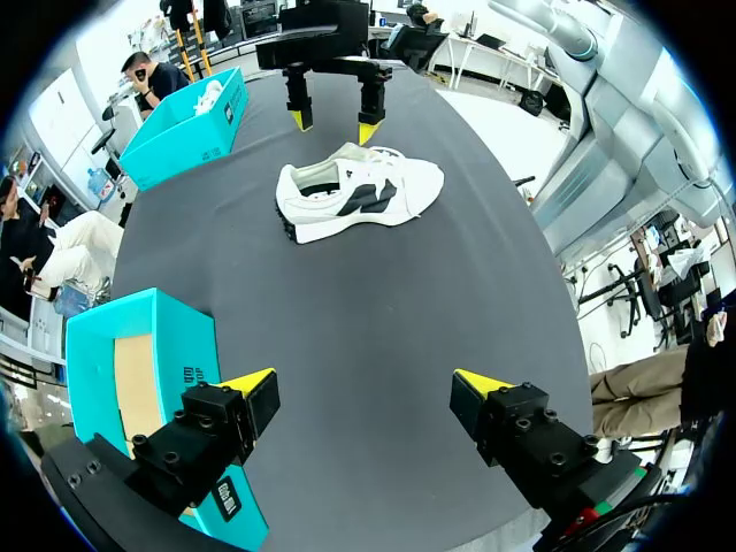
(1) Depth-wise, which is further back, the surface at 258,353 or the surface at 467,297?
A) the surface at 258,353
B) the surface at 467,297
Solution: B
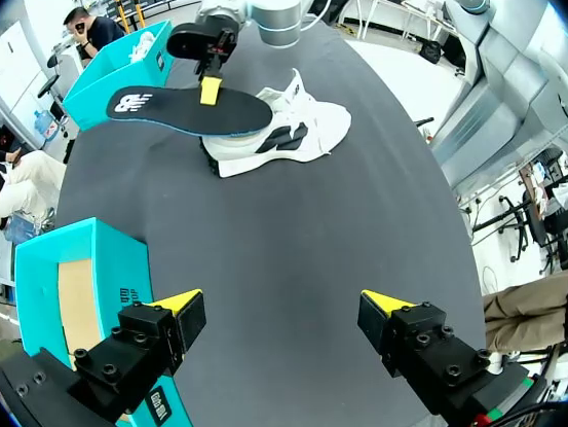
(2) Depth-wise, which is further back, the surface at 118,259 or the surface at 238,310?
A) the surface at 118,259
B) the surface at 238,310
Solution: B
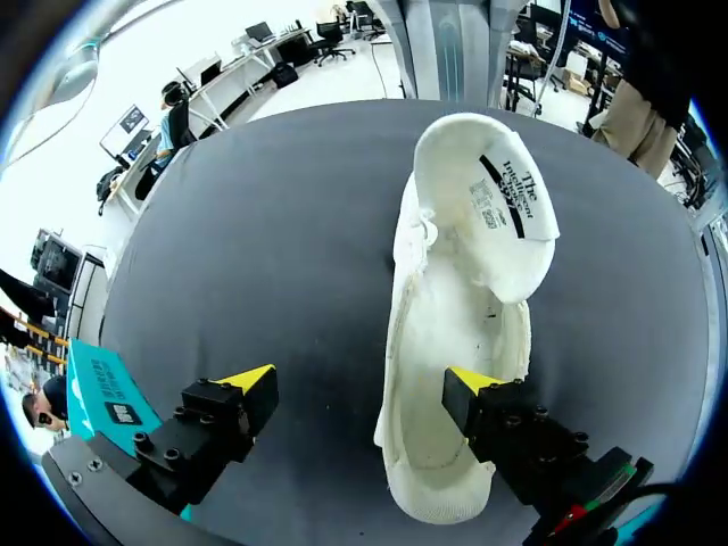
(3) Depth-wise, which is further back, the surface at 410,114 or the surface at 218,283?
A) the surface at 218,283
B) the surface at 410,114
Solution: B
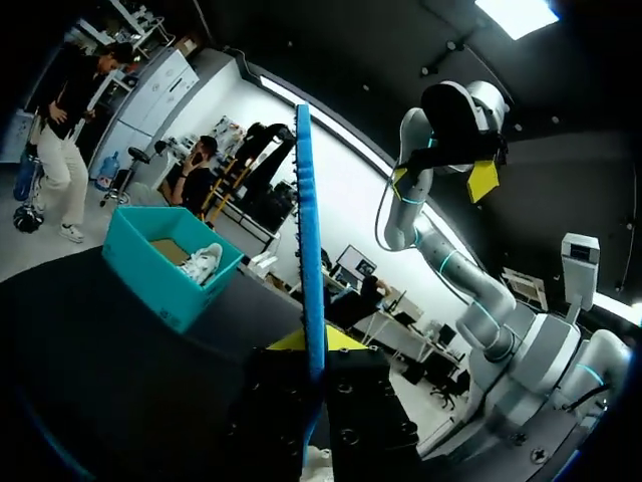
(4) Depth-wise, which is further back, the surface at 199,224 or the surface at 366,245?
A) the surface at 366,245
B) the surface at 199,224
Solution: A
